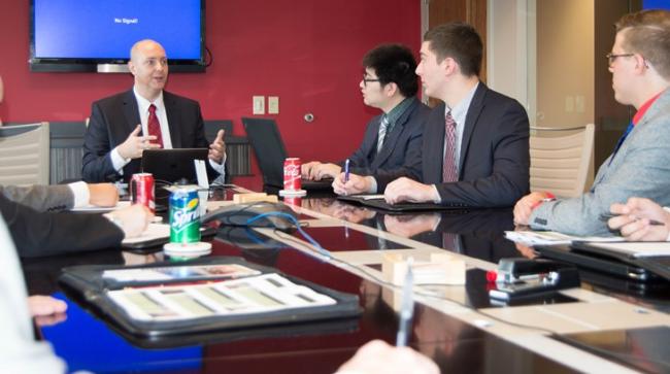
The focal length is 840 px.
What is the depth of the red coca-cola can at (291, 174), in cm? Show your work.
Endpoints: (292, 157), (292, 190)
Real span ≈ 12.8 cm
Span in pixels = 190 - 157 = 33 px
Depth = focal length × real span / span in pixels = 840 × 12.8 / 33 = 325.8 cm
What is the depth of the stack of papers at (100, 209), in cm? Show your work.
Endpoints: (72, 210), (130, 203)
Real span ≈ 17.9 cm
Span in pixels = √((130 - 72)² + (210 - 203)²) = 58 px
Depth = focal length × real span / span in pixels = 840 × 17.9 / 58 = 259.2 cm
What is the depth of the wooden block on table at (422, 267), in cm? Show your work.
Endpoints: (381, 268), (466, 268)
Real span ≈ 13.8 cm
Span in pixels = 466 - 381 = 85 px
Depth = focal length × real span / span in pixels = 840 × 13.8 / 85 = 136.4 cm
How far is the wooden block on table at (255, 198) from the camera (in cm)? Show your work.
Endpoints: (233, 198), (277, 197)
Real span ≈ 13.6 cm
Span in pixels = √((277 - 233)² + (198 - 197)²) = 44 px
Depth = focal length × real span / span in pixels = 840 × 13.6 / 44 = 259.6 cm
